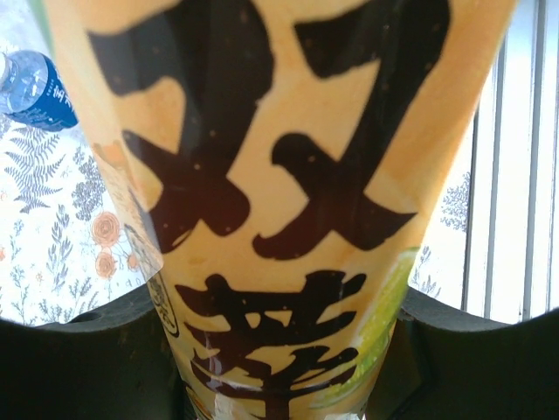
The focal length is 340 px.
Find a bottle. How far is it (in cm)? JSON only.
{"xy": [33, 96], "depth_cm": 28.5}
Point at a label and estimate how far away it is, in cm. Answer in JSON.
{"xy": [51, 114], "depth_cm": 30.3}
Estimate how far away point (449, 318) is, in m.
0.075
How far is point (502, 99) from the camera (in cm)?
30.4
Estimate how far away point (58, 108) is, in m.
0.304
